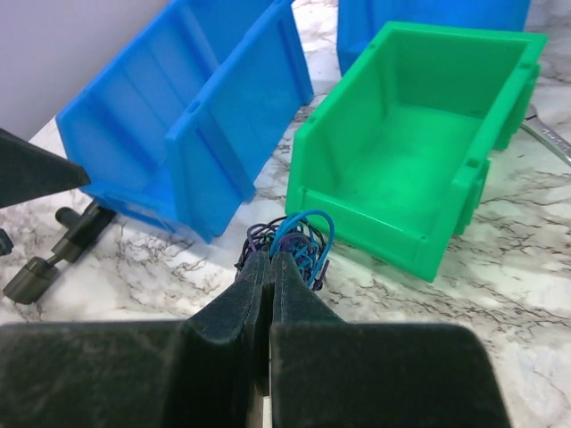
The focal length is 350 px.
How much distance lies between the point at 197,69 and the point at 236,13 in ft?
0.273

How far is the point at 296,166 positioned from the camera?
25.9 centimetres

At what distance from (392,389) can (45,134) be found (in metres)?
0.642

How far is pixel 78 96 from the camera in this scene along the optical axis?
0.311 meters

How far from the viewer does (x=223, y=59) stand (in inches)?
16.74

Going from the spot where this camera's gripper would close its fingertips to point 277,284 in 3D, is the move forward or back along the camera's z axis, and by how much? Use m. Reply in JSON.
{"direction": "back", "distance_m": 0.046}

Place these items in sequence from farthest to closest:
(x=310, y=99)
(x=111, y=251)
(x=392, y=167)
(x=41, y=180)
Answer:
(x=310, y=99) → (x=111, y=251) → (x=392, y=167) → (x=41, y=180)

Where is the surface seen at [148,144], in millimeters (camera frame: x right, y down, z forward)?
(-151, -78, 379)

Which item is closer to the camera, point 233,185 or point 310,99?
point 233,185

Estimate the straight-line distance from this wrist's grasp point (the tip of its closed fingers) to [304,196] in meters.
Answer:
0.121

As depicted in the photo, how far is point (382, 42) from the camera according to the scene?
283mm

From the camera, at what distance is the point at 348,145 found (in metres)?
0.300

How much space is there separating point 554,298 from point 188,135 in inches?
10.36

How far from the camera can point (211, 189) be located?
0.288 meters

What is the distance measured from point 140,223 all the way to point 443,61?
321mm

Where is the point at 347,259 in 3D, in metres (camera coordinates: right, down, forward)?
(0.047, 0.034, 0.275)

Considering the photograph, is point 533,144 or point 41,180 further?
point 533,144

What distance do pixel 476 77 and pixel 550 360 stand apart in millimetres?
211

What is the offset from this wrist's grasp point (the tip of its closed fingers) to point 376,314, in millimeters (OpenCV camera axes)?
(68, 50, 97)

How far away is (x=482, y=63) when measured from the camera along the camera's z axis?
10.48 inches

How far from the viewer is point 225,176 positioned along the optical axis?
30.0 centimetres

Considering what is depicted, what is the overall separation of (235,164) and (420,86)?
18.2 centimetres

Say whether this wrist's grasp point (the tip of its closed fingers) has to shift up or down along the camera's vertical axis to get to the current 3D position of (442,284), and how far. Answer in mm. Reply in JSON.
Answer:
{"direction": "down", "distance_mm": 29}

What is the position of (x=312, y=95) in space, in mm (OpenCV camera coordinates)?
(27, -133, 386)

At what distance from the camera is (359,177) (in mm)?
310

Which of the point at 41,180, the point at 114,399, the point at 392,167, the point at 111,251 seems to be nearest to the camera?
the point at 114,399

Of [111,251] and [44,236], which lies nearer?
[111,251]
